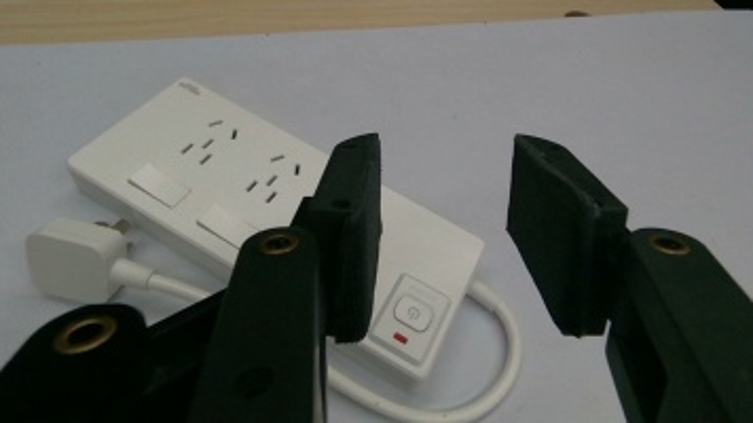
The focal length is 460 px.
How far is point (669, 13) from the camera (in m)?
0.519
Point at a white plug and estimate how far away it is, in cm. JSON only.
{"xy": [83, 269], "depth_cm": 20.3}
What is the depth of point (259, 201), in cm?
24.2
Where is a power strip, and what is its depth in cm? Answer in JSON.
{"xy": [195, 168], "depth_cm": 24.6}
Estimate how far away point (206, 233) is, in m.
0.225
